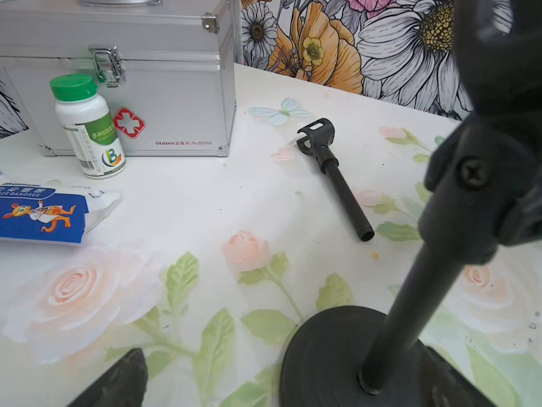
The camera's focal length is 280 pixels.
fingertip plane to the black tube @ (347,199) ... 23.3 centimetres
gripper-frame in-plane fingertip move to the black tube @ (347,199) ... right by 7.3 centimetres / down by 5.5 centimetres
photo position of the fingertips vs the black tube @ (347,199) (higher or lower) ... lower
